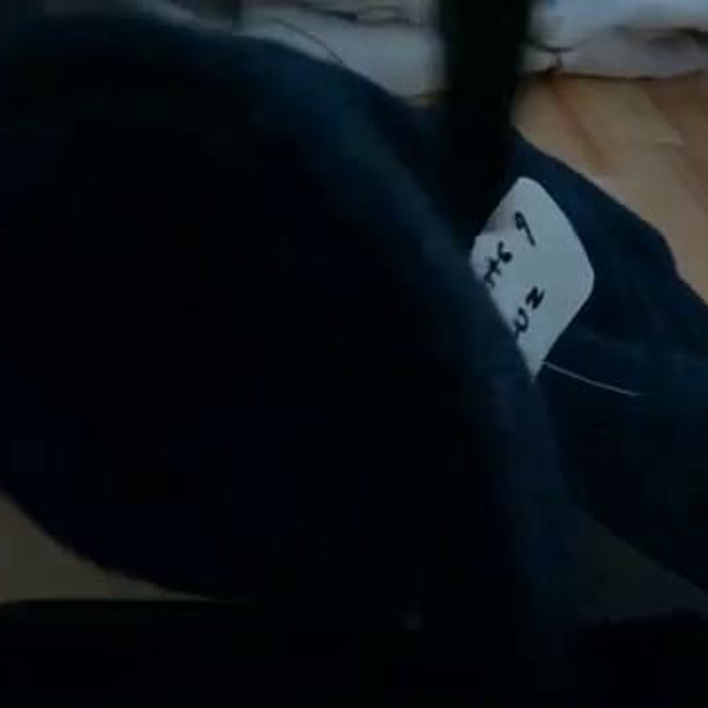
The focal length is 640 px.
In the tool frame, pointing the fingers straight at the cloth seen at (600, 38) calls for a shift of 7 cm right and 9 cm up.
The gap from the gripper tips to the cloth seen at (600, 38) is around 23 cm.
